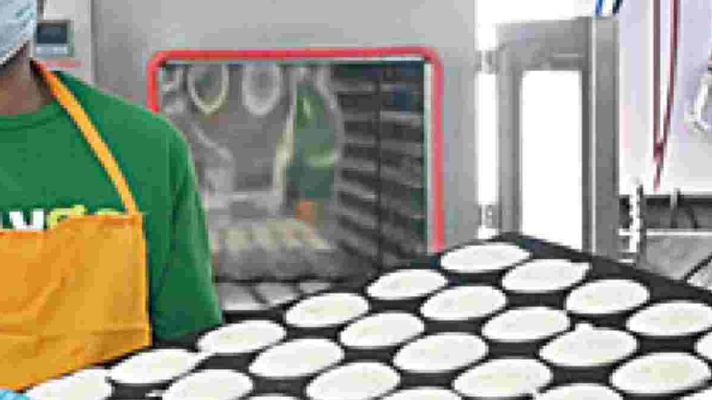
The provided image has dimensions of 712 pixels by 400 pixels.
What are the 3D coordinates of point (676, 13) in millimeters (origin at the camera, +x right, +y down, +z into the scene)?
(958, -558, 4856)

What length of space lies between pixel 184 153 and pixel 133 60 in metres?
1.39

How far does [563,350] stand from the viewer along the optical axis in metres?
1.59

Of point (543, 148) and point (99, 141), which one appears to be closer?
point (99, 141)

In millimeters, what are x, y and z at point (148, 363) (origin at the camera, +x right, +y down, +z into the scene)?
(-200, 159, 1600)

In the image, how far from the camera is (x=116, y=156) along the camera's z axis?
1.72m

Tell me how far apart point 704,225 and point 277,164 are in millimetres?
1747

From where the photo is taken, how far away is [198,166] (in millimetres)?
3228

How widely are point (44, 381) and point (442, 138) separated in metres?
1.55

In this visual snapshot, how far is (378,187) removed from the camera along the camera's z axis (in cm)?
317

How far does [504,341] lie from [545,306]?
72mm

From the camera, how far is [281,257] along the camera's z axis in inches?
128

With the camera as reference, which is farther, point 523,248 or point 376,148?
point 376,148

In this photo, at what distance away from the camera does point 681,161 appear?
492 centimetres

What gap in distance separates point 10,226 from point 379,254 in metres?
1.59

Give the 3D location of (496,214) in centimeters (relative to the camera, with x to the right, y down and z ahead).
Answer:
(28, 3, 322)

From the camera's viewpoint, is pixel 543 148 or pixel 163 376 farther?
pixel 543 148

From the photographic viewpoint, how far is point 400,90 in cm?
313

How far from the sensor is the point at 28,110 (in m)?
1.72

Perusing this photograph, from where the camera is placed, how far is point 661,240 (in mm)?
3749

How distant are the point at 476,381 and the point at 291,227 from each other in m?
1.69
